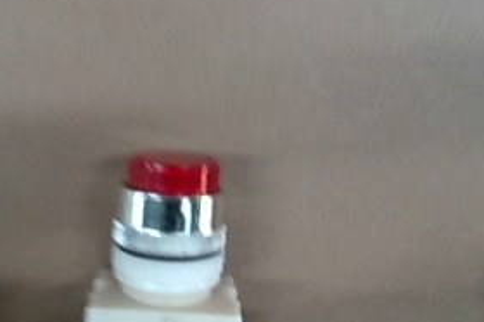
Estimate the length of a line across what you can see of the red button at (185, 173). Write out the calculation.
Actual size ≈ 2.2 cm
Edge pixels: (127, 173), (218, 173)
Size in pixels = 218 - 127 = 91 px
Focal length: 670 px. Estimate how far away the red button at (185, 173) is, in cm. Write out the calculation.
Depth = focal length × actual size / size in pixels = 670 × 2.2 / 91 = 16.2 cm
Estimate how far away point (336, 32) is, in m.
0.177
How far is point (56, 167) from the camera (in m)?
0.178
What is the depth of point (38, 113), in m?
0.177
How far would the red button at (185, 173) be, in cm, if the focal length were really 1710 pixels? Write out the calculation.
Depth = focal length × actual size / size in pixels = 1710 × 2.2 / 91 = 41.3 cm
